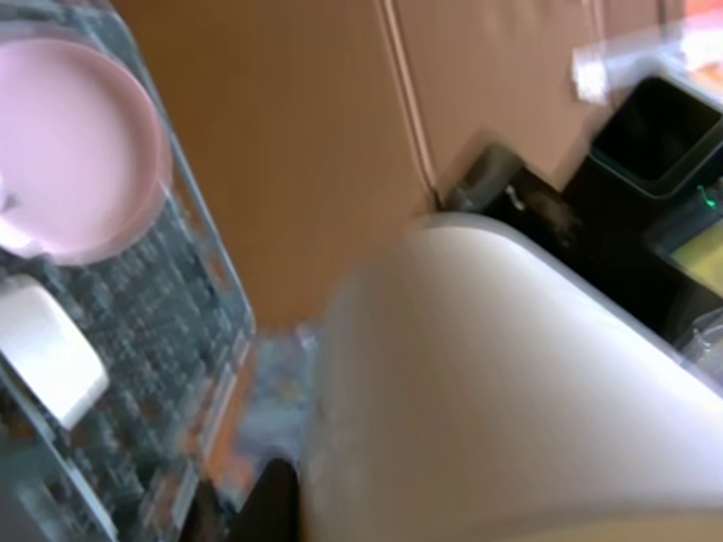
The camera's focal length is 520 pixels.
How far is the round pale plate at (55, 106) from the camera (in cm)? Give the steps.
Physical size ≈ 19.3 cm
Opposite edges: (23, 38), (94, 260)
Size in pixels = √((94 - 23)² + (260 - 38)²) = 233 px
Distance from the camera = focal length · physical size / size in pixels = 520 · 19.3 / 233 = 43.1 cm
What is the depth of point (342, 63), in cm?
83.2
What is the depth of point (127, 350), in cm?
61.9
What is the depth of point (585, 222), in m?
0.24
